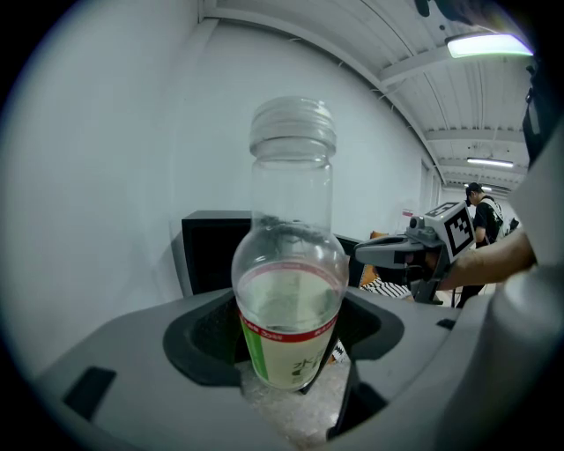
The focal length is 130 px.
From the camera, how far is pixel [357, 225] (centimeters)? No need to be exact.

The depth is 135 cm.

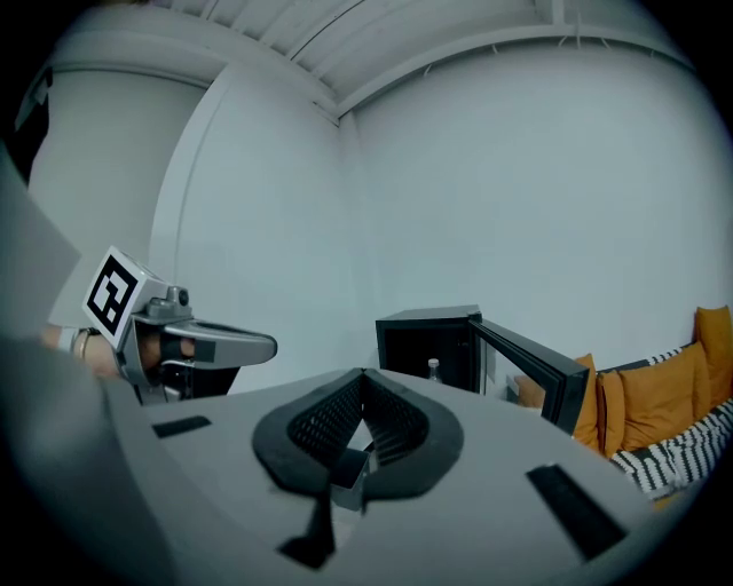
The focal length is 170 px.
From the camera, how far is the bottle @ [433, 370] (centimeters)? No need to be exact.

The depth is 61 cm.

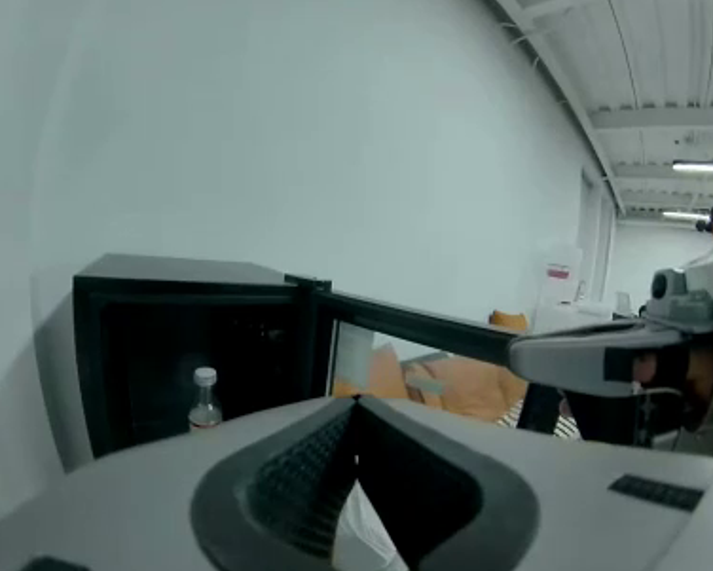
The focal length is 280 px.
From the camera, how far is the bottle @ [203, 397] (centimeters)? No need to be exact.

The depth is 48 cm.

